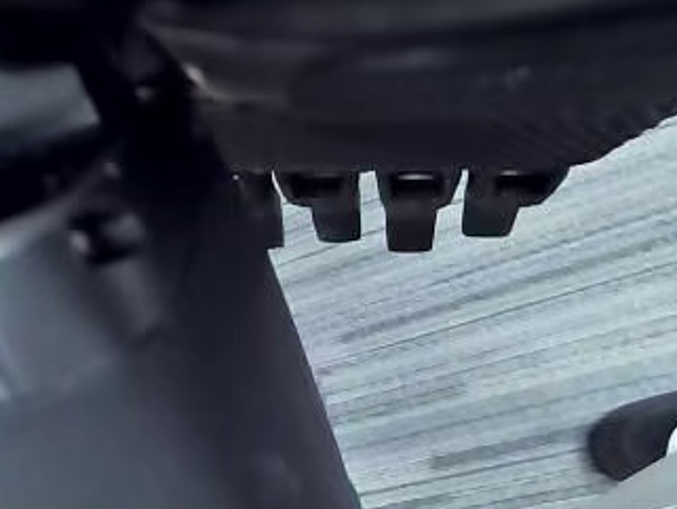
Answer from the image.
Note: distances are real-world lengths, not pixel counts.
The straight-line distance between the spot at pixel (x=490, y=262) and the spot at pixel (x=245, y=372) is 561 mm.
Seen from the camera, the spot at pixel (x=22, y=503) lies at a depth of 52 mm.
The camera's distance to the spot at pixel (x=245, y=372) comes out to 58 mm.
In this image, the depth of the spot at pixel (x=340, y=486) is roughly 69 mm.
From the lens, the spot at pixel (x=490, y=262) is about 598 mm away.
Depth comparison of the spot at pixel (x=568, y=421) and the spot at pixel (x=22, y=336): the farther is the spot at pixel (x=568, y=421).
